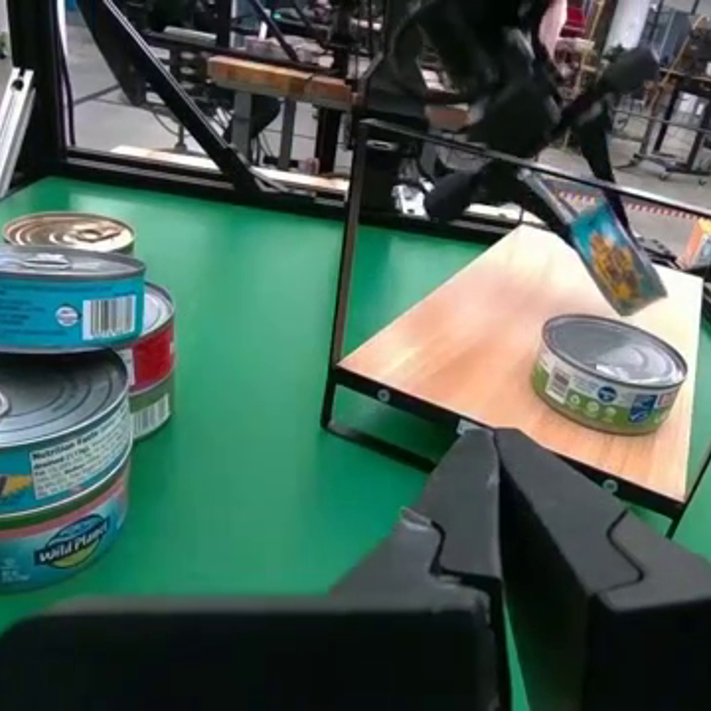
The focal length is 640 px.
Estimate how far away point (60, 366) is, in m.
0.257
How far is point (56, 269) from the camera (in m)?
0.250
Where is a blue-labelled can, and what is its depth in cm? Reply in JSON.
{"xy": [16, 552], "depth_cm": 24.0}
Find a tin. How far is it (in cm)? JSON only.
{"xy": [8, 425], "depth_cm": 22.5}
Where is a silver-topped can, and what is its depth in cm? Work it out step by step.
Location: (609, 374)
Edge pixels: (539, 352), (674, 397)
Apparent size = √((674 − 539)² + (397 − 352)²) = 142 px
True size ≈ 7.6 cm
Depth = focal length × true size / apparent size = 640 × 7.6 / 142 = 34.3 cm
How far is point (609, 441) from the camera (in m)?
0.342
